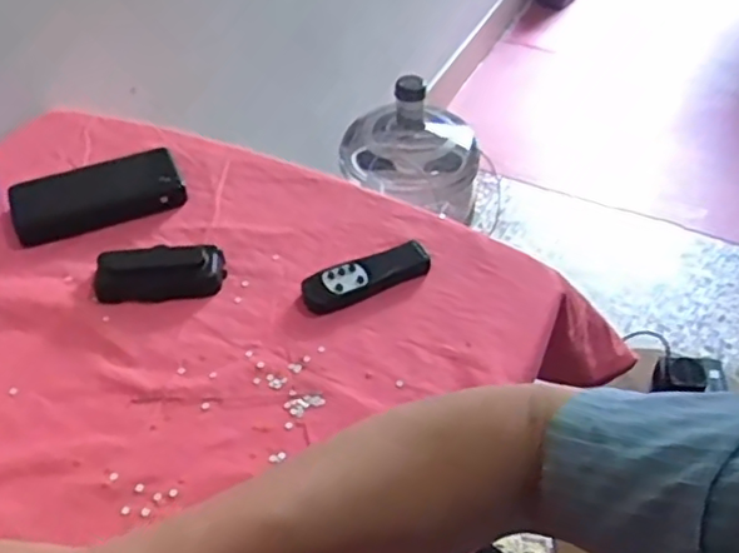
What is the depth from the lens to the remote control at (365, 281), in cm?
65.6
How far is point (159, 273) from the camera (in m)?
0.648
